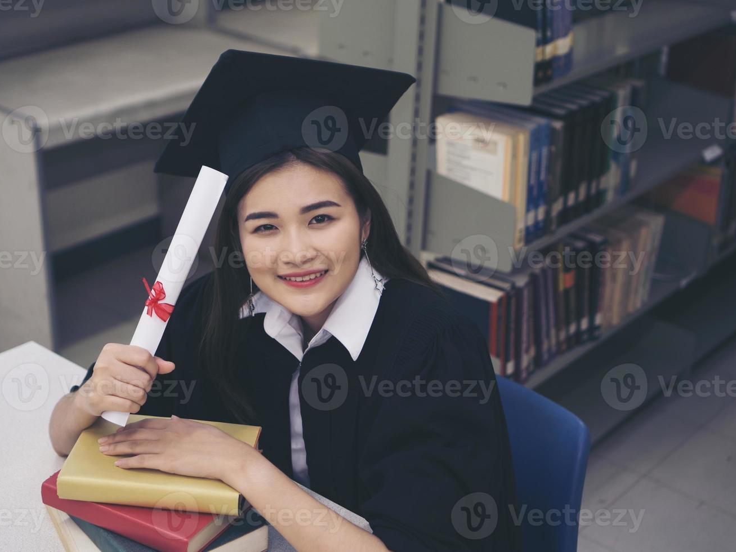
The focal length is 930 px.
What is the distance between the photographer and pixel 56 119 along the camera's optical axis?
8.69 ft

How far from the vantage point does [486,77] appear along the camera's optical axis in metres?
2.19

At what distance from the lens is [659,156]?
3.09 meters

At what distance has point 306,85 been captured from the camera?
1408 mm

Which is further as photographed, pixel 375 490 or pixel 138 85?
pixel 138 85

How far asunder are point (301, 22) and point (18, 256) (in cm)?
151

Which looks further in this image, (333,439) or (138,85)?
(138,85)

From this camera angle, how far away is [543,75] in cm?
223

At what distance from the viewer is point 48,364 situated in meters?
1.69

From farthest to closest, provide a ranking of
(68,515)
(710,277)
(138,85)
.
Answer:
1. (710,277)
2. (138,85)
3. (68,515)

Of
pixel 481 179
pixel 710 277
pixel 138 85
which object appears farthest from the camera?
pixel 710 277

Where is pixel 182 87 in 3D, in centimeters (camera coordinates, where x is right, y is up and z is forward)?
(-59, 60, 295)

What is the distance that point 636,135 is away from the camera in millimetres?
2822

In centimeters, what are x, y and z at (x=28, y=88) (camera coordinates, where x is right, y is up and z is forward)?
(-106, 59, 289)

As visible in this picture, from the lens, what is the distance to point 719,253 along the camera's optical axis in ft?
11.3

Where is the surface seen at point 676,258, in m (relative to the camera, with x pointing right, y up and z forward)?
(1.12, 0.06, 3.36)

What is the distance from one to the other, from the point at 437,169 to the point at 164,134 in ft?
4.49

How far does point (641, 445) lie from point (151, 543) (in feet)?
7.07

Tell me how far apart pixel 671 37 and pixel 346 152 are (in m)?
1.73

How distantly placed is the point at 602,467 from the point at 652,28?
4.42 ft

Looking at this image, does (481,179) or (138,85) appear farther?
(138,85)

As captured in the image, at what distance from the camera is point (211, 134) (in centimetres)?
146

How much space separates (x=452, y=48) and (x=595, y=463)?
1.42 meters
